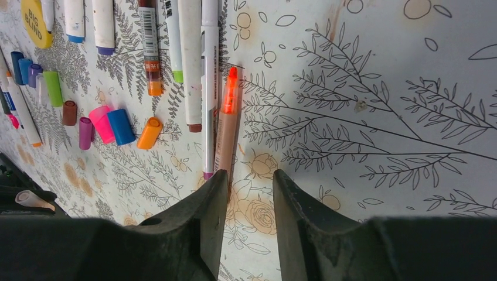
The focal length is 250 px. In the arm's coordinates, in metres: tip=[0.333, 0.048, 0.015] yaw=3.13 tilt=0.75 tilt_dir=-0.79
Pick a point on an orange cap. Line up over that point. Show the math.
Orange cap: at (152, 129)
Where the gripper would land: (261, 166)
Gap right in the image ≈ -0.094 m
Gap up in the image ≈ 0.009 m
Image right, in the arm's axes = (cos(yaw), sin(yaw)) = (cos(3.13), sin(3.13)) = (-1.000, 0.012)
Image up, in the arm's axes = (-sin(yaw), cos(yaw)) = (-0.012, -1.000)
Move = gap right * image right + gap up * image up = -0.094 * (-1.000, 0.012) + 0.009 * (-0.012, -1.000) = (0.094, -0.010) m
New position = tip + move = (0.333, 0.048) + (0.094, -0.010) = (0.427, 0.038) m
Length of the move = sqrt(0.094^2 + (-0.010)^2) = 0.095 m
Lined up before moving (within 0.02 m)? 0.095 >= 0.02, so no
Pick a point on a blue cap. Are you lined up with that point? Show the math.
Blue cap: at (118, 115)
Where the gripper would land: (261, 166)
Gap right in the image ≈ -0.139 m
Gap up in the image ≈ 0.014 m
Image right, in the arm's axes = (cos(yaw), sin(yaw)) = (cos(3.13), sin(3.13)) = (-1.000, 0.012)
Image up, in the arm's axes = (-sin(yaw), cos(yaw)) = (-0.012, -1.000)
Move = gap right * image right + gap up * image up = -0.139 * (-1.000, 0.012) + 0.014 * (-0.012, -1.000) = (0.139, -0.016) m
New position = tip + move = (0.333, 0.048) + (0.139, -0.016) = (0.472, 0.032) m
Length of the move = sqrt(0.139^2 + (-0.016)^2) = 0.140 m
Lined up (within 0.02 m)? 0.140 >= 0.02, so no
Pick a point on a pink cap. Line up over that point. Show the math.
Pink cap: at (97, 116)
Where the gripper would land: (261, 166)
Gap right in the image ≈ -0.167 m
Gap up in the image ≈ 0.010 m
Image right, in the arm's axes = (cos(yaw), sin(yaw)) = (cos(3.13), sin(3.13)) = (-1.000, 0.012)
Image up, in the arm's axes = (-sin(yaw), cos(yaw)) = (-0.012, -1.000)
Move = gap right * image right + gap up * image up = -0.167 * (-1.000, 0.012) + 0.010 * (-0.012, -1.000) = (0.167, -0.012) m
New position = tip + move = (0.333, 0.048) + (0.167, -0.012) = (0.500, 0.036) m
Length of the move = sqrt(0.167^2 + (-0.012)^2) = 0.167 m
Lined up before moving (within 0.02 m)? 0.167 >= 0.02, so no
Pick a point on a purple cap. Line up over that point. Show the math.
Purple cap: at (87, 134)
Where the gripper would land: (261, 166)
Gap right in the image ≈ -0.210 m
Gap up in the image ≈ -0.016 m (as if seen from straight overhead; perspective puts the point's pixel above the landing spot)
Image right, in the arm's axes = (cos(yaw), sin(yaw)) = (cos(3.13), sin(3.13)) = (-1.000, 0.012)
Image up, in the arm's axes = (-sin(yaw), cos(yaw)) = (-0.012, -1.000)
Move = gap right * image right + gap up * image up = -0.210 * (-1.000, 0.012) + (-0.016) * (-0.012, -1.000) = (0.210, 0.013) m
New position = tip + move = (0.333, 0.048) + (0.210, 0.013) = (0.543, 0.061) m
Length of the move = sqrt(0.210^2 + 0.013^2) = 0.210 m
Lined up before moving (within 0.02 m)? 0.210 >= 0.02, so no
